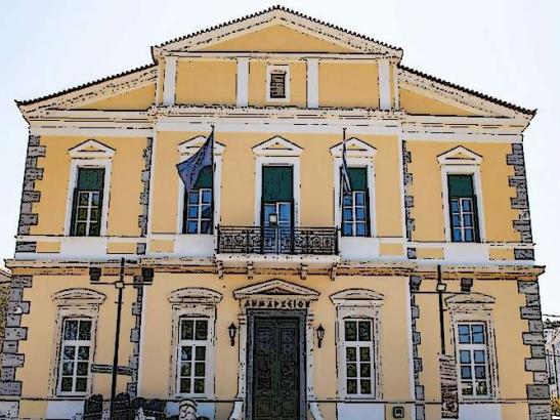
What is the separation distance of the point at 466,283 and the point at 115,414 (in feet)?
27.0

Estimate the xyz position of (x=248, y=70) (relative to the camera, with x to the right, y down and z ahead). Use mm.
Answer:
(-776, -3415, 17773)

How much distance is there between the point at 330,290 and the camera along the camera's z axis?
16296 millimetres

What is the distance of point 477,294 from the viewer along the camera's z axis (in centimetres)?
1665

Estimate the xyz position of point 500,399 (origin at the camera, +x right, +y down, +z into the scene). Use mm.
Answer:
(4819, 4136, 15997)

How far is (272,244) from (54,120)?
6.19 m

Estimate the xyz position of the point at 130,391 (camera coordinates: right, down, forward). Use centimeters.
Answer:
(-321, 390, 1560)

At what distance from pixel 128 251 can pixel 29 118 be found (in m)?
4.21

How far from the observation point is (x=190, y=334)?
630 inches

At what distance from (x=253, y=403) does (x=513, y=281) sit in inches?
258

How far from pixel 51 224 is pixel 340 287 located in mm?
6785

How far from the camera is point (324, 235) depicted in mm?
16279

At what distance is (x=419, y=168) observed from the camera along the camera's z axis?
1753cm

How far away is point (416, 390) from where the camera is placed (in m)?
15.8

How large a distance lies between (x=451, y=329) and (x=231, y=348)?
4.94 metres

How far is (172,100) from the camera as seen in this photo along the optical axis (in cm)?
1745

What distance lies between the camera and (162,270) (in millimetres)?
16251

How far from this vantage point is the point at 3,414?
15.5m
